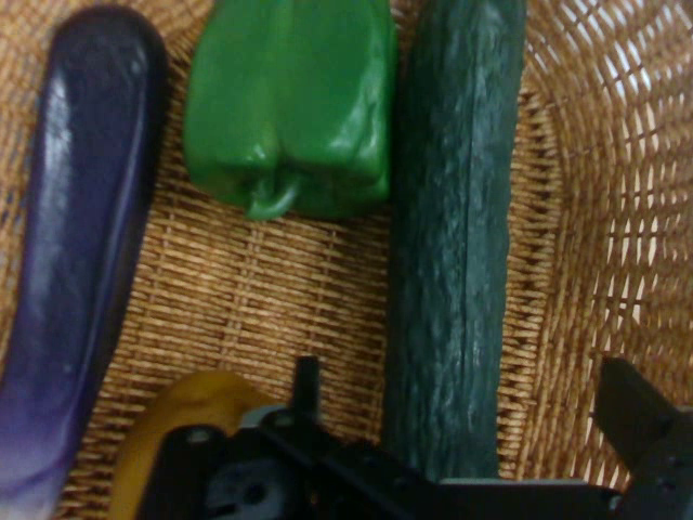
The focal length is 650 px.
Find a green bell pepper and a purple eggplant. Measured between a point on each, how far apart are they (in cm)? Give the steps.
Green bell pepper: pixel (288, 104), depth ≈ 19.1 cm
Purple eggplant: pixel (81, 249), depth ≈ 21.5 cm
Offset in the image plane ≈ 8.1 cm
Depth offset = 21.5 - 19.1 = 2.4 cm
Distance = sqrt(offset in the image plane^2 + depth offset^2) = sqrt(8.1^2 + 2.4^2) = 8.4 cm
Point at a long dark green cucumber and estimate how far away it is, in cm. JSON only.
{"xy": [456, 216], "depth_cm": 20.3}
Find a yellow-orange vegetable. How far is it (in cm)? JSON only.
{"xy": [178, 417], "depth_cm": 19.6}
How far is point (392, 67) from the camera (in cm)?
20.3
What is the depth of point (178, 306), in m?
0.250
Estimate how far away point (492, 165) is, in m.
0.207
